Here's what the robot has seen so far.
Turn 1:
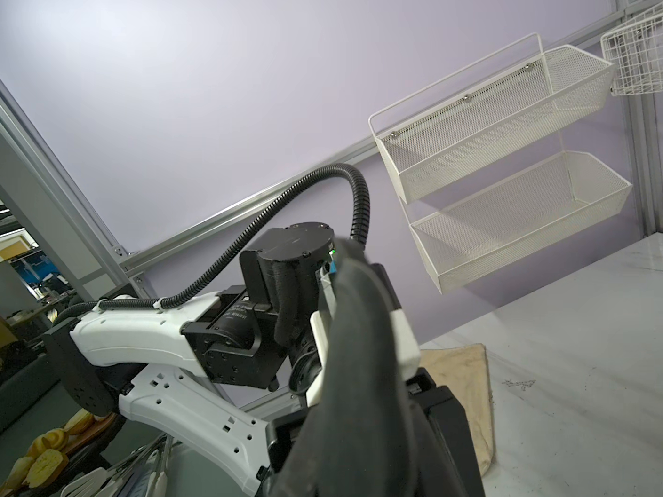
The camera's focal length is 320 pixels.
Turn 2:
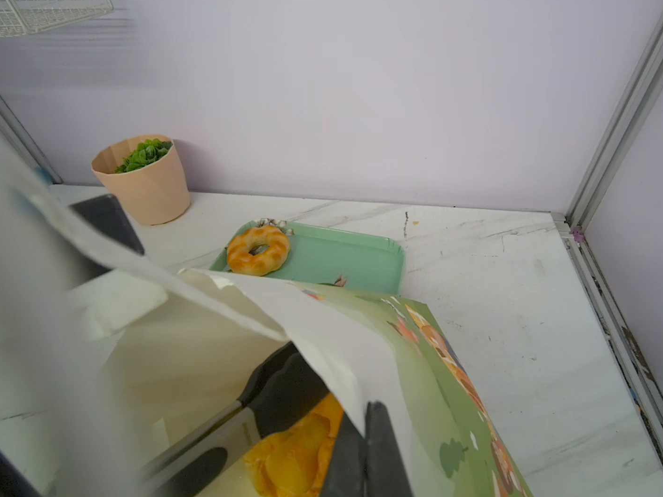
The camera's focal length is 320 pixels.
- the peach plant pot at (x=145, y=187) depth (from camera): 58.7 cm
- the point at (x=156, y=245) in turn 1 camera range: 61.5 cm
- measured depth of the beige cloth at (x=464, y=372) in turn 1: 53.7 cm
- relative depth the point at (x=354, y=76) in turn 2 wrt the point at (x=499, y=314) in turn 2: 8.0 cm
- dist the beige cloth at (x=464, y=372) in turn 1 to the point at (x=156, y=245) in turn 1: 59.3 cm
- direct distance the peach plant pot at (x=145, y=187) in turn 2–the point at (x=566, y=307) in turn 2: 70.8 cm
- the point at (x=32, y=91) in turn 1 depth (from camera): 55.3 cm
